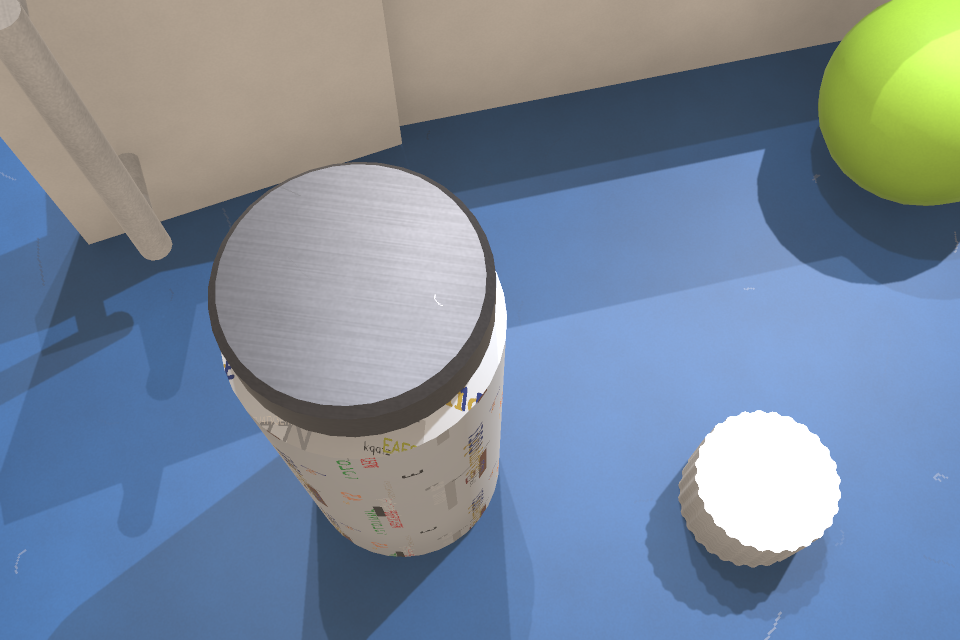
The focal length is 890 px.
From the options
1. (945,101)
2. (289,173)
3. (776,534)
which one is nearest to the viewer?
(776,534)

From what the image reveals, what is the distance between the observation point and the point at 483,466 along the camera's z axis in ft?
0.786

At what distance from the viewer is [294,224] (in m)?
0.181

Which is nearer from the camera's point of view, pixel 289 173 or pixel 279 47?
pixel 279 47

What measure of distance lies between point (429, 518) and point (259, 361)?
9.1cm

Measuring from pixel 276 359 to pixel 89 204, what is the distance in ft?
0.609

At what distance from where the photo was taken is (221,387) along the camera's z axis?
0.316 metres

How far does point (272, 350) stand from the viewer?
170 mm

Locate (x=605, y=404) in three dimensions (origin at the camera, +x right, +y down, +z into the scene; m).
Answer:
(0.044, 0.030, 0.312)

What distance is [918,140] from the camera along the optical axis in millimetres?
296

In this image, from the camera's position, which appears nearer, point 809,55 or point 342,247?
point 342,247

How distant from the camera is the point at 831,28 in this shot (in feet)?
1.216

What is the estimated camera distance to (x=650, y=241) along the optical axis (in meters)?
0.340

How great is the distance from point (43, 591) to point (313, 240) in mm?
183

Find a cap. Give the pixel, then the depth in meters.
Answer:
(759, 489), 0.273 meters

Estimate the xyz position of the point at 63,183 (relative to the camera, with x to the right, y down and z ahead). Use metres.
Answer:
(-0.142, -0.046, 0.303)

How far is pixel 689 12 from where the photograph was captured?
13.43 inches

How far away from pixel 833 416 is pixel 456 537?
138 millimetres
